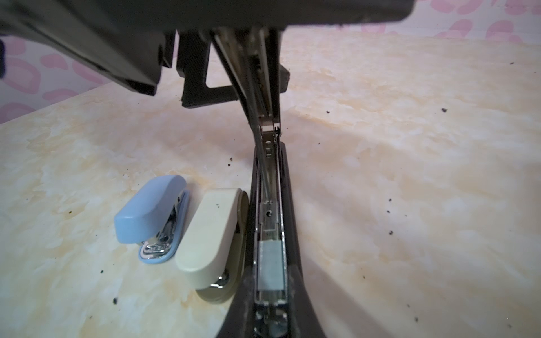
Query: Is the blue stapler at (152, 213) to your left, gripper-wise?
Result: yes
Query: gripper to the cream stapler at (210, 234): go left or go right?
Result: left
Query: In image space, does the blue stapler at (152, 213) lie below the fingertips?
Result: no
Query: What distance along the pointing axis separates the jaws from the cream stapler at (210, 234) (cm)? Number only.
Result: 1.5
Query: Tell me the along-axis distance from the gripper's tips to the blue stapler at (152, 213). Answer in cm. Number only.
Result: 3.4
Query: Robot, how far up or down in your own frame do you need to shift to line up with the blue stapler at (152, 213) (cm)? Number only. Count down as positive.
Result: -1.0
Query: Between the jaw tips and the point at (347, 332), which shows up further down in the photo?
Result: the point at (347, 332)
